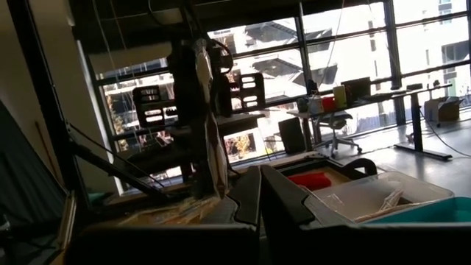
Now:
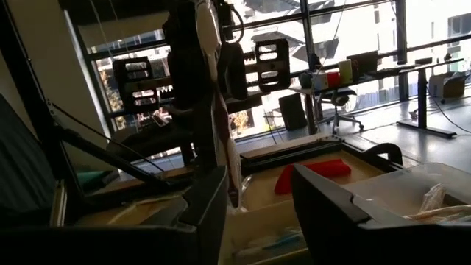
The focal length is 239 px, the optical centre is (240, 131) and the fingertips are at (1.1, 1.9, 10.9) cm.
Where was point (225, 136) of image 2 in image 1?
[215, 142]
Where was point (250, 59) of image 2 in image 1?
[235, 88]
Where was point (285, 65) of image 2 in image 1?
[261, 92]
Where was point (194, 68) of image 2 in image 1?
[191, 94]
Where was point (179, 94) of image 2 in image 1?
[180, 113]
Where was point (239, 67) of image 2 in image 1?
[226, 93]
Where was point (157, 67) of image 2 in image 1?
[162, 92]
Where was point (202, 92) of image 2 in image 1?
[198, 110]
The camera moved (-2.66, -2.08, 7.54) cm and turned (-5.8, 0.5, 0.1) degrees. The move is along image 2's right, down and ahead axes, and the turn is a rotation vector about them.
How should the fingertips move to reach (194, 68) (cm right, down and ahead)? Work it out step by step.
Same point in image 1: (191, 94)
Lens distortion: small
With the camera's turn undone = (191, 94) rotated by (5.8, -0.5, -0.1) degrees = (188, 69)
Disparity in x = 188 − 194 = -6 px, too small to triangulate
Estimated depth ≈ 22.1 cm
Right of the camera = (x − centre x) × depth / focal length = (194 − 240) × 22.1 / 239 = -4.3 cm
Down from the camera = (y − centre y) × depth / focal length = (68 − 131) × 22.1 / 239 = -5.8 cm
From the fingertips = (right, down, depth) − fingertips = (-4.3, -5.8, 22.1) − (1.1, 1.9, 10.9) = (-5.4, -7.7, 11.2) cm
Between the fingers? no
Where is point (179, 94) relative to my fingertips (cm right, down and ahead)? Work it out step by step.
Same point in image 1: (180, 113)
Lens distortion: small
With the camera's turn undone = (180, 113) rotated by (5.8, -0.5, -0.1) degrees = (177, 88)
Disparity in y = 88 − 94 = -6 px, too small to triangulate
Estimated depth ≈ 23.1 cm
Right of the camera = (x − centre x) × depth / focal length = (179 − 240) × 23.1 / 239 = -5.9 cm
Down from the camera = (y − centre y) × depth / focal length = (94 − 131) × 23.1 / 239 = -3.6 cm
From the fingertips = (right, down, depth) − fingertips = (-5.9, -3.6, 23.1) − (1.1, 1.9, 10.9) = (-7.0, -5.5, 12.2) cm
Between the fingers? no
